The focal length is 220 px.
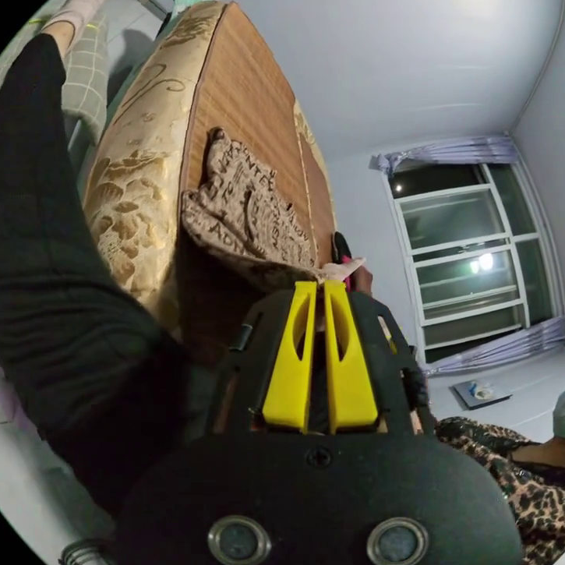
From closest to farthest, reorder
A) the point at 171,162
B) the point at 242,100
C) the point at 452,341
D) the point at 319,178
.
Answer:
the point at 171,162
the point at 242,100
the point at 319,178
the point at 452,341

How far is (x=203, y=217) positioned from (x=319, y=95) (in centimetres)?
272.9

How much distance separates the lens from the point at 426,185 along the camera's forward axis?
9.168 ft

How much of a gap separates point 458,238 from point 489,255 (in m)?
0.563

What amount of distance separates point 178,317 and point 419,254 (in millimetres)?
3284

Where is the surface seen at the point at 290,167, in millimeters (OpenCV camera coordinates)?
(27, -624, 1109)

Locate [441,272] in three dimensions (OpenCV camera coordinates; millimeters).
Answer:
(2295, -159, 2639)

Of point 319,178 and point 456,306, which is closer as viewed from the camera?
point 319,178

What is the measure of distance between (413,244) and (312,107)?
7.828ft

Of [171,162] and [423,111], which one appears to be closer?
[171,162]

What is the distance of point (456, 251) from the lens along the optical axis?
2.548 metres

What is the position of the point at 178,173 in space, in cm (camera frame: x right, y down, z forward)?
(-22.1, -22.2, 40.2)

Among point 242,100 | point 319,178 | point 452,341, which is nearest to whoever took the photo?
point 242,100

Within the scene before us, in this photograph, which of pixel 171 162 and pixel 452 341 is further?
pixel 452 341

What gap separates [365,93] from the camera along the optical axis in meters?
1.978

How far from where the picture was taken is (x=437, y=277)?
8.730 ft

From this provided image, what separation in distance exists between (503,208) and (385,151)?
216.2cm

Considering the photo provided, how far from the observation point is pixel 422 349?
2602 mm

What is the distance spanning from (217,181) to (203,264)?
0.189 metres

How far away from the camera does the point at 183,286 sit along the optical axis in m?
0.383

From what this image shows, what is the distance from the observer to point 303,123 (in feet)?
5.201

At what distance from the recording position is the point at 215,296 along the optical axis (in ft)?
1.483

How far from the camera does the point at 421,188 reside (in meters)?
2.829
